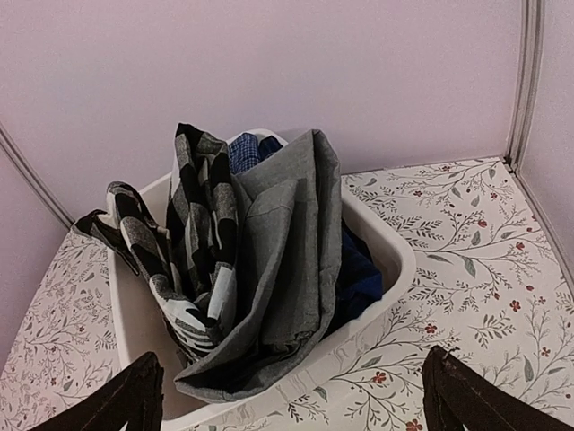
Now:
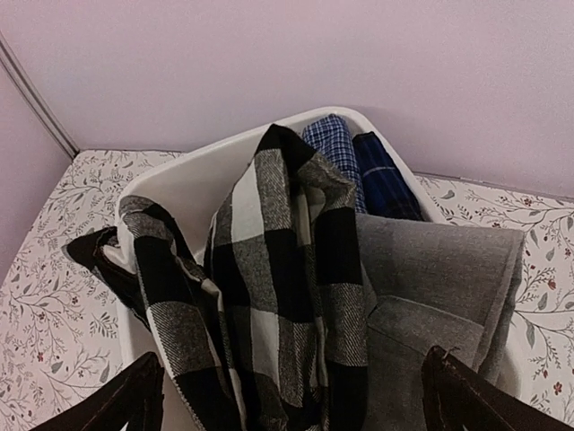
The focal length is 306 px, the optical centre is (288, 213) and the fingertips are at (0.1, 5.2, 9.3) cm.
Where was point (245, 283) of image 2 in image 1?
[179, 216]
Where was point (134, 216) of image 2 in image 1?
[115, 188]
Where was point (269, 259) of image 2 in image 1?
[182, 185]
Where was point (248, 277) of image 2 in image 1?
[180, 210]
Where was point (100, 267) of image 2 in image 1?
[97, 225]
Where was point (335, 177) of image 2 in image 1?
[214, 140]
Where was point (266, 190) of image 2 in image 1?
[179, 153]
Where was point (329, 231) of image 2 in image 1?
[213, 166]
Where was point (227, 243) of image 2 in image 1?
[170, 201]
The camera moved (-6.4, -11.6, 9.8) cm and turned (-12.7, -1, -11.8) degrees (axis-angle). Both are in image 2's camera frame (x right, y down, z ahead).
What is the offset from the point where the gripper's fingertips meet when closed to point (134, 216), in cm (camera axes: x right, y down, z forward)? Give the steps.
Same point in image 1: (115, 188)
Lens distortion: too large to triangulate
Depth by eye ≈ 15.2 cm
Right of the camera ≈ -8.3 cm
Down from the camera ≈ 0.2 cm
Offset = (right, down, depth) - fingertips = (-8.3, 0.2, 15.2) - (0.1, 5.2, 9.3) = (-8.4, -5.0, 5.9) cm
Between the fingers? no
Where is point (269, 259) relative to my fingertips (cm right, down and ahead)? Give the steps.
Same point in image 1: (182, 185)
Lens distortion: small
Corrected for the turn = (182, 185) rotated by (12.7, 1, 11.8) degrees = (198, 93)
Shift in y = 93 - 259 = -166 px
Pixels from centre = 93 - 213 = -120 px
Depth = (focal length · move down - pixels from centre · move ahead) / shift = (306 · (-11.6) - (-120) · 9.8) / (-166) = (-3549.6 - (-1176)) / (-166) = -2373.6 / (-166) = 14.3 cm
Right of the camera = (x - centre x) · depth / focal length = (269 - 288) · 14.3 / 306 = -0.9 cm
Down from the camera = (y - centre y) · depth / focal length = (259 - 213) · 14.3 / 306 = 2.1 cm
Offset = (right, down, depth) - fingertips = (-0.9, 2.1, 14.3) - (0.1, 5.2, 9.3) = (-1.0, -3.1, 5.0) cm
Between the fingers? no
